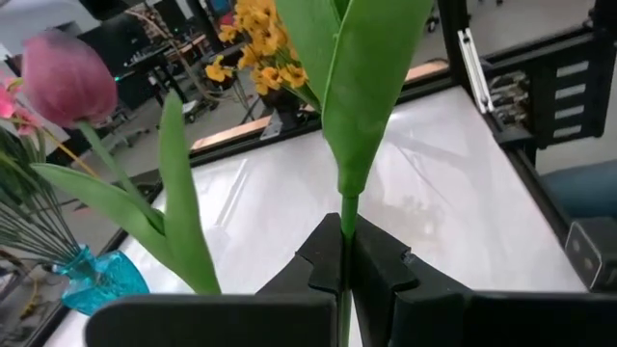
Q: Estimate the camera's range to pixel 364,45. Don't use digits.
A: Seven centimetres
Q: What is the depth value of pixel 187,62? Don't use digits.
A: Four hundred fifty-four centimetres
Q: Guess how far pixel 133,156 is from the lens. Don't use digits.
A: Four hundred eleven centimetres
